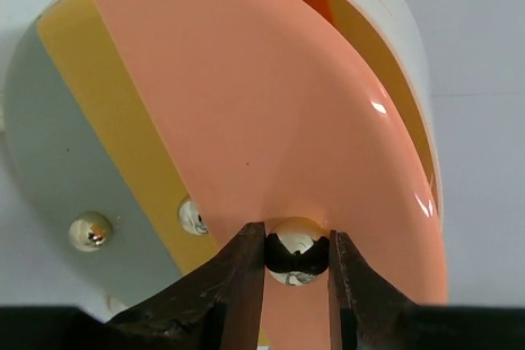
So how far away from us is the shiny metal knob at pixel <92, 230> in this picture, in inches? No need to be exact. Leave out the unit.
10
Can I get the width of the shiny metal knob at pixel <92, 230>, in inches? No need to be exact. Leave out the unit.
1
